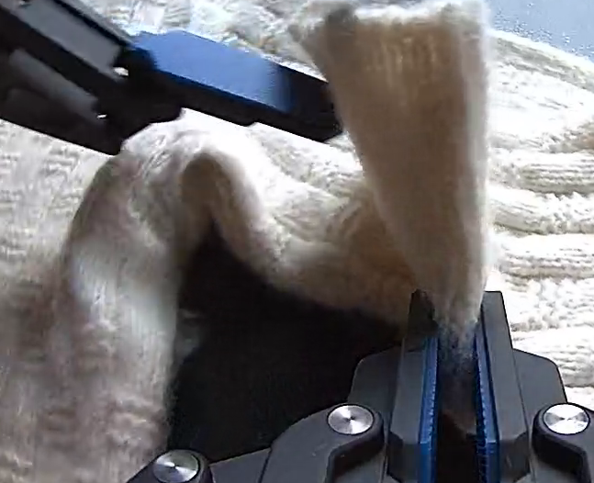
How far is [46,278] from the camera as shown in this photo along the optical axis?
16.2 cm

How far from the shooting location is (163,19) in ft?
0.773

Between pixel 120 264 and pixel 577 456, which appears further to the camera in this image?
pixel 120 264

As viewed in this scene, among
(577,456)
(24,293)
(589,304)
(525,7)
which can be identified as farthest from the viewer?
(525,7)

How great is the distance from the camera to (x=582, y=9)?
207mm

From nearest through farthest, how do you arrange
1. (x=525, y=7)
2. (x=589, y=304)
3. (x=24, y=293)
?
(x=589, y=304) → (x=24, y=293) → (x=525, y=7)

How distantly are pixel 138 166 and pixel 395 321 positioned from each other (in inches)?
2.86

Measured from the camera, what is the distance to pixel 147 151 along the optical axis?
0.138 metres

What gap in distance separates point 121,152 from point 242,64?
41 mm

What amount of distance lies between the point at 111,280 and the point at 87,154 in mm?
74

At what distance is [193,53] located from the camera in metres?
0.121

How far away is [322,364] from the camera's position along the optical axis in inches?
5.44

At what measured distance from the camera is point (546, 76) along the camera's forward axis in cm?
16.2

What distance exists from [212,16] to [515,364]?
189mm

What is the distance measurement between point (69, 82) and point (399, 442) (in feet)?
0.326

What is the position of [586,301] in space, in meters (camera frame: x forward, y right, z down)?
(0.109, 0.061, 0.015)

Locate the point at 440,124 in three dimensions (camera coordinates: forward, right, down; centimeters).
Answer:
(9.1, 2.4, -2.0)

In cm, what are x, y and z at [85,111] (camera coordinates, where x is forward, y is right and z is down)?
(12.3, -5.0, -2.7)

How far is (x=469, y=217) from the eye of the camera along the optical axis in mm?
97

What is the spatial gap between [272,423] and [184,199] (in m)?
0.058

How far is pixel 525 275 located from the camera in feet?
0.394

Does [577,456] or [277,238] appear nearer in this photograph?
[577,456]

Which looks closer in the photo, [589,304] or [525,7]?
[589,304]
